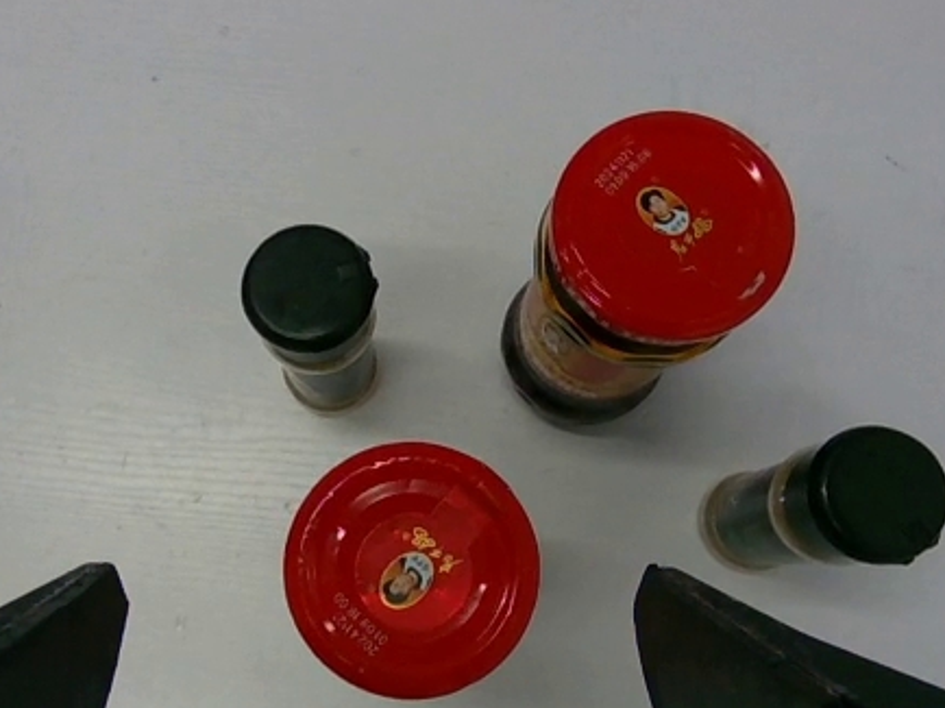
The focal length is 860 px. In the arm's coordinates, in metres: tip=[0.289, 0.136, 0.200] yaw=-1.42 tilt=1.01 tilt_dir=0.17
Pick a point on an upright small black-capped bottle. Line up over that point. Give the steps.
Upright small black-capped bottle: pixel (310, 293)
Spot straight below the gripper: (384, 586)
Error right in the picture ≈ -0.023 m
Error up in the picture ≈ 0.088 m
Picture right, in the arm's axes = (cos(yaw), sin(yaw)) = (cos(-1.42), sin(-1.42)) = (0.150, -0.989)
Picture up, in the arm's axes = (-sin(yaw), cos(yaw)) = (0.989, 0.150)
Move = error right * picture right + error up * picture up = -0.023 * (0.150, -0.989) + 0.088 * (0.989, 0.150) = (0.084, 0.036) m
Target = tip + move = (0.289, 0.136) + (0.084, 0.036) = (0.373, 0.172) m
Length of the move = sqrt(0.084^2 + 0.036^2) = 0.091 m
Lined up before the move (within 0.02 m)? 0.091 >= 0.02, so no
